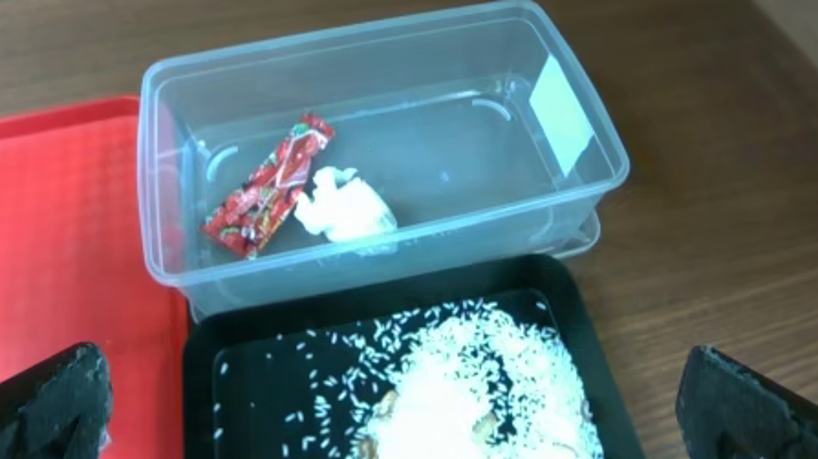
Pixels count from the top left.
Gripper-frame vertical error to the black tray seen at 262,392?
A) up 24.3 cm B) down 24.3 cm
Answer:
B
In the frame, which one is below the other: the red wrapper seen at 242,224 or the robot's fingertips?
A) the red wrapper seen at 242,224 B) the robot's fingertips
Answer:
B
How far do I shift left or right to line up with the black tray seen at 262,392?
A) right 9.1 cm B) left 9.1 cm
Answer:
B
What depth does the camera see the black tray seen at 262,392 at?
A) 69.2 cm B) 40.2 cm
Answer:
B
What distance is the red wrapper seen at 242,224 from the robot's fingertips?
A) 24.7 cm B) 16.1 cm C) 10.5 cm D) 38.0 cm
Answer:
D
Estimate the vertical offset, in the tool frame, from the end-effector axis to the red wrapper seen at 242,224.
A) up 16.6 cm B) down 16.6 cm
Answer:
B
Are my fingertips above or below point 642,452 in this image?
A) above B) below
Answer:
A
